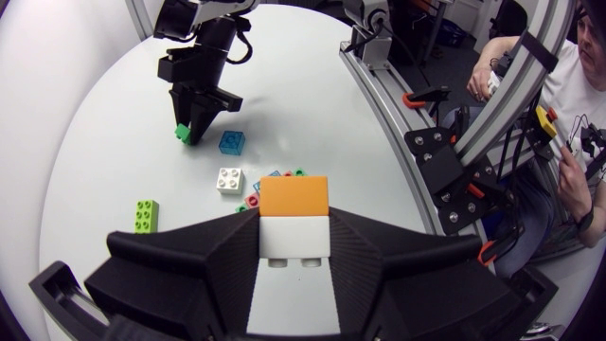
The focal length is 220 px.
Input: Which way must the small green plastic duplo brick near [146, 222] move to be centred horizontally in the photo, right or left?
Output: Right
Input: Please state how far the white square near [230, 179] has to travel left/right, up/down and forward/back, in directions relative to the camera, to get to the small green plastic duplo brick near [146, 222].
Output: 4.9 inches to the left; 2.4 inches down; 1.5 inches back
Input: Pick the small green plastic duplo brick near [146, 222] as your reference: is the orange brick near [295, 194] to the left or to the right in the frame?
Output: Right
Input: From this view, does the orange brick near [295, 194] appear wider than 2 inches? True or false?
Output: False
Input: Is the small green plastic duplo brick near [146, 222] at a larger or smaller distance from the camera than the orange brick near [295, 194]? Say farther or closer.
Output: Farther
